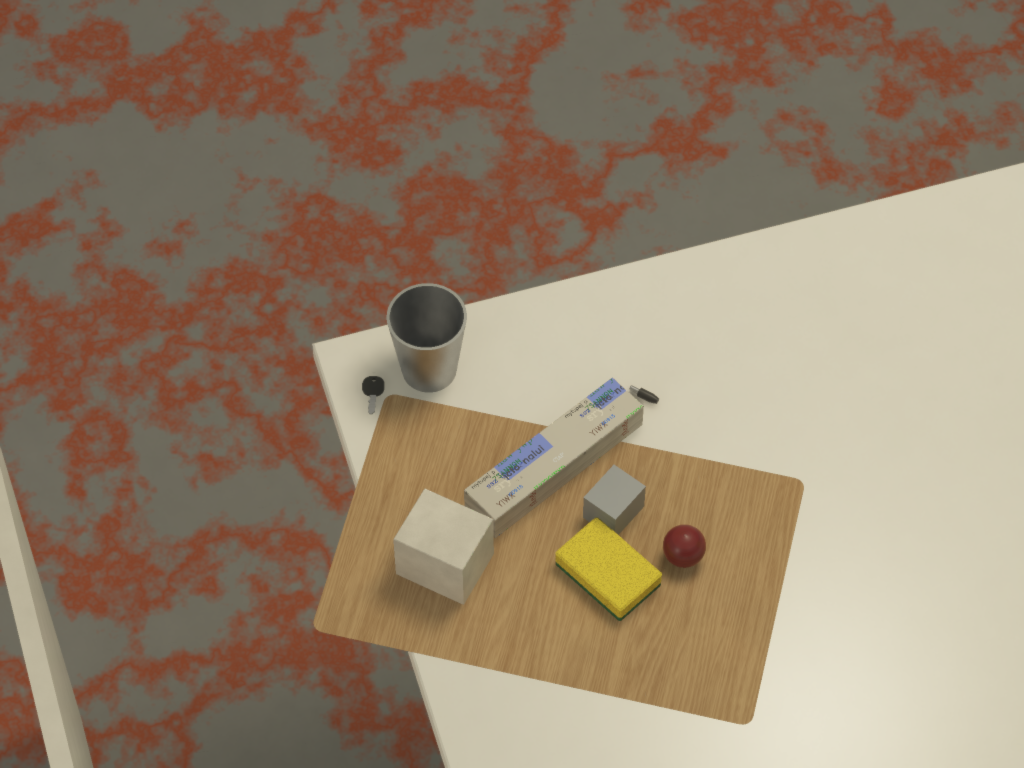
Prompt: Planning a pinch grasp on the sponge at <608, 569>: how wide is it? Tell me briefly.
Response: The real width of the sponge at <608, 569> is roughly 0.06 meters.

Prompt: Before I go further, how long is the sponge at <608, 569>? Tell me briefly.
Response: The real-world length of the sponge at <608, 569> comes to approximately 0.09 meters.

